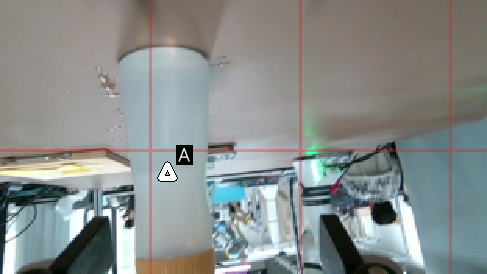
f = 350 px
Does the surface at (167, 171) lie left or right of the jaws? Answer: Left
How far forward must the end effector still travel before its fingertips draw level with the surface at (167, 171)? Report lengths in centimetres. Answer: Approximately 6.7 cm
